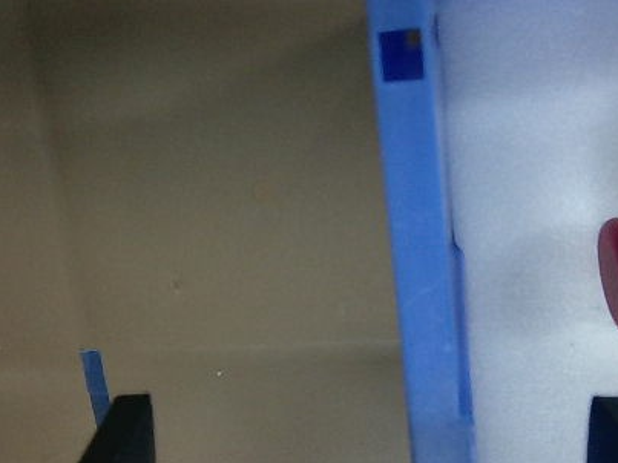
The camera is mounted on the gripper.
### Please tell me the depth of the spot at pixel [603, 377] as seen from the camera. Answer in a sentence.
Looking through the camera, the spot at pixel [603, 377] is about 26 centimetres away.

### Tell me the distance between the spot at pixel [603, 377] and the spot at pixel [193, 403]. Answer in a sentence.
The spot at pixel [193, 403] lies at a distance from the spot at pixel [603, 377] of about 17 centimetres.

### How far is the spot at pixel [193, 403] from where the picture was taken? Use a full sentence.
The camera's distance to the spot at pixel [193, 403] comes out to 33 centimetres.

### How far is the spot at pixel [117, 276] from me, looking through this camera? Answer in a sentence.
Looking through the camera, the spot at pixel [117, 276] is about 32 centimetres away.

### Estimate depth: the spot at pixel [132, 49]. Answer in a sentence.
From the viewpoint of this photo, the spot at pixel [132, 49] is 29 centimetres away.

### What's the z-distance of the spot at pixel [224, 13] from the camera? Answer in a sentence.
By my estimate, the spot at pixel [224, 13] is 27 centimetres from the camera.

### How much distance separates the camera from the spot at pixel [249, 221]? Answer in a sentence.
The range from the camera to the spot at pixel [249, 221] is 30 centimetres.

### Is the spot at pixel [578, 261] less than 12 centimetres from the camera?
No.

